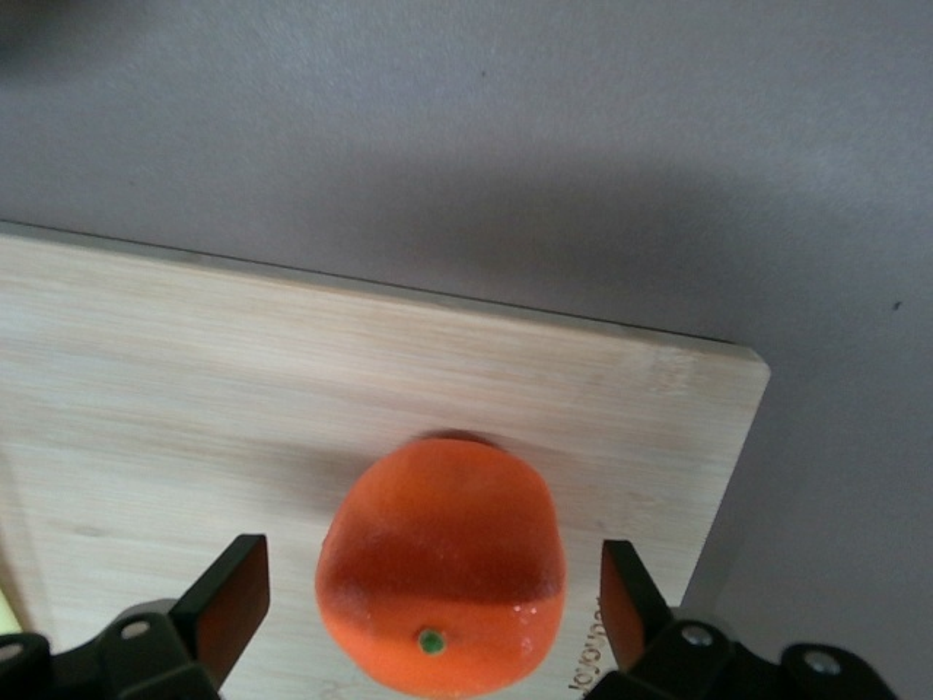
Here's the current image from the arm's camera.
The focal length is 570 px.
For the hand to aim right at the board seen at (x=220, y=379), up or down according to its camera? up
How far away from the viewer does the board sit? (Unit: millimetres) Digits only. 183
How far into the scene is the orange, counting from the camera? (Unit: millimetres) Digits only. 144
What is the two-direction offset between the gripper axis and the orange? (Unit: millimetres) Digits only. Count right and up as positive. (2, 12)
With respect to the gripper, is the board located on the left or on the right? left
